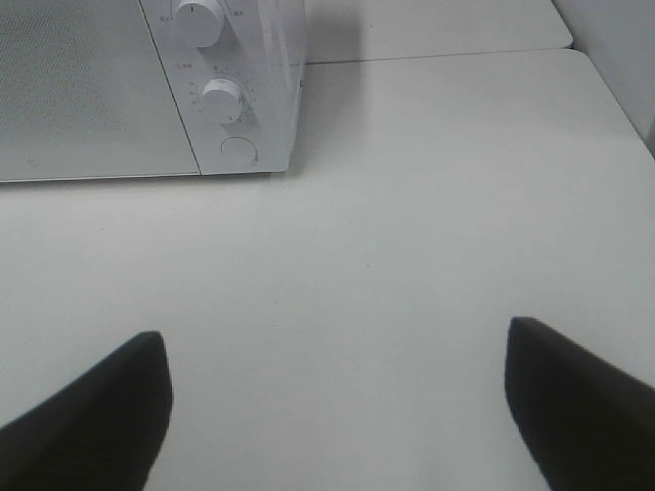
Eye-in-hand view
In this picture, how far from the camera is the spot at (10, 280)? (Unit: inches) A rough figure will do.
~18in.
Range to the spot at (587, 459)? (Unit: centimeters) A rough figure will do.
~9cm.
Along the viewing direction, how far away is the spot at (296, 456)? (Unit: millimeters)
~342mm.
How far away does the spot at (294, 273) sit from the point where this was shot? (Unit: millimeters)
~450mm.
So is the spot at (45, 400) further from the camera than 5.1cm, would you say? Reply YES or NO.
YES.
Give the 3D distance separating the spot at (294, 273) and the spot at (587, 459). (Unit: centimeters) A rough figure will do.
~37cm.
